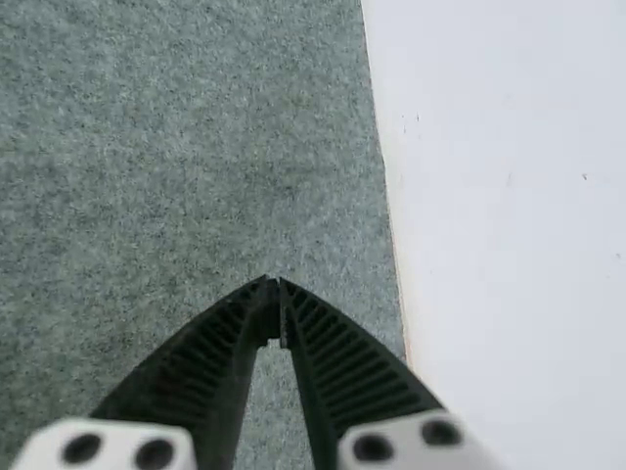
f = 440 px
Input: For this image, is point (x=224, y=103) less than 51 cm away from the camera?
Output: yep
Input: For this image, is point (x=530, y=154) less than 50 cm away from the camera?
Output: yep
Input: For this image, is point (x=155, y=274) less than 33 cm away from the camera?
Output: yep
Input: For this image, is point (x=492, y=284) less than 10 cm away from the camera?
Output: nope
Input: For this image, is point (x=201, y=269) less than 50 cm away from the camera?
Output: yep
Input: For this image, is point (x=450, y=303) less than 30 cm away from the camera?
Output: nope
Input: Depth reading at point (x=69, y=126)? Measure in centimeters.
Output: 24.8
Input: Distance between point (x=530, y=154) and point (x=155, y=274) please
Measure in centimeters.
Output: 25.8
